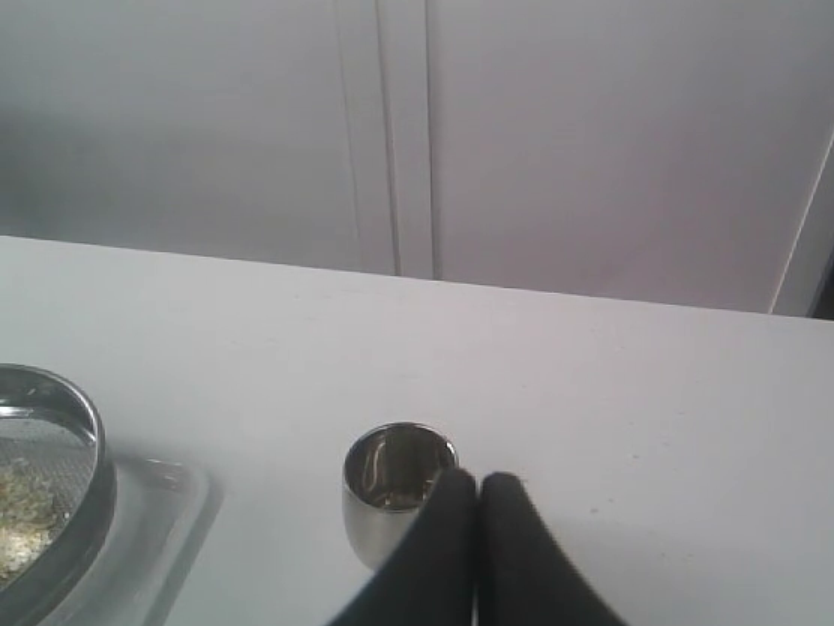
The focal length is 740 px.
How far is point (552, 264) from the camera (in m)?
1.205
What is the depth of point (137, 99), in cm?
117.3
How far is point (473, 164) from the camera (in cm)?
111.8
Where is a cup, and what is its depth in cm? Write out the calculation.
Position in the image: (395, 464)
Edges: (347, 533), (425, 426)
Apparent size = sqrt((425 - 347)^2 + (533 - 426)^2) = 132 px
Actual size ≈ 7.9 cm
Distance = focal length * actual size / apparent size = 740 * 7.9 / 132 = 44.3 cm
